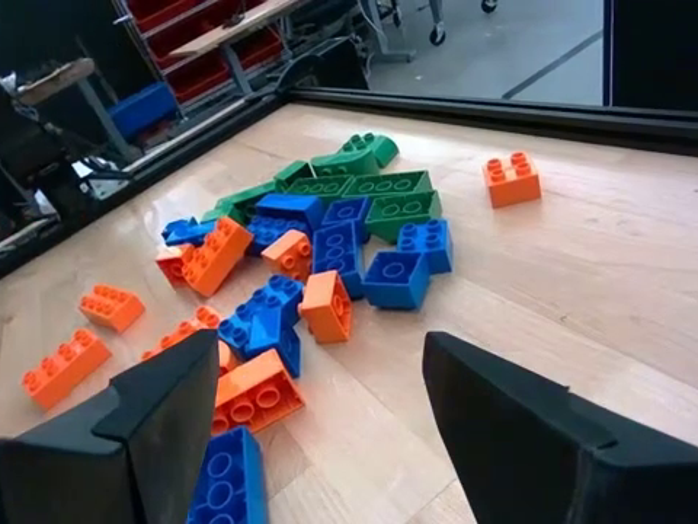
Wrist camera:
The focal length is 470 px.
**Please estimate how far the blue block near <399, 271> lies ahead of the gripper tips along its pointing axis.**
17.9 cm

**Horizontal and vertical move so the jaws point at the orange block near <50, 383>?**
Left by 19.1 cm and down by 15.6 cm

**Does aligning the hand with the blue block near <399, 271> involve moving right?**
Yes

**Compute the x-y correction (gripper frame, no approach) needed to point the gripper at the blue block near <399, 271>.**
Right by 6.1 cm and down by 5.1 cm

